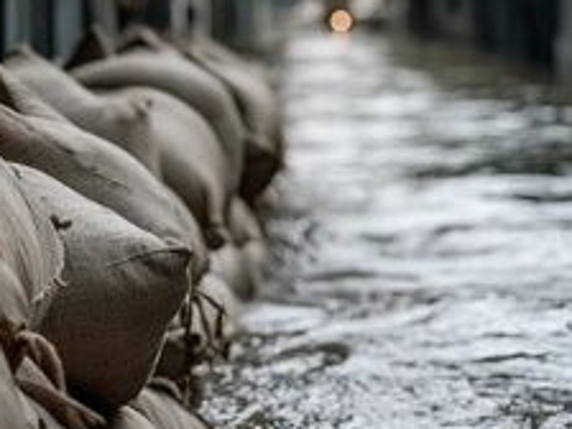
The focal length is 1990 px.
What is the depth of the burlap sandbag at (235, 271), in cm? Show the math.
Opposite edges: (249, 242), (249, 300)
True size ~ 21.3 cm
Size in the image = 300 - 242 = 58 px
Distance = focal length * true size / size in the image = 1990 * 21.3 / 58 = 730.8 cm
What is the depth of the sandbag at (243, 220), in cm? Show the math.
Opposite edges: (236, 196), (244, 243)
True size ~ 19.1 cm
Size in the image = sqrt((244 - 236)**2 + (243 - 196)**2) = 48 px
Distance = focal length * true size / size in the image = 1990 * 19.1 / 48 = 791.9 cm
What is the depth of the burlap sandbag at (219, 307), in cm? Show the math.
Opposite edges: (205, 273), (230, 352)
True size ~ 26.0 cm
Size in the image = sqrt((230 - 205)**2 + (352 - 273)**2) = 83 px
Distance = focal length * true size / size in the image = 1990 * 26.0 / 83 = 623.4 cm
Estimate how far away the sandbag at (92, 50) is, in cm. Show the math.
Opposite edges: (65, 67), (108, 32)
True size ~ 25.1 cm
Size in the image = sqrt((108 - 65)**2 + (67 - 32)**2) = 55 px
Distance = focal length * true size / size in the image = 1990 * 25.1 / 55 = 908.2 cm
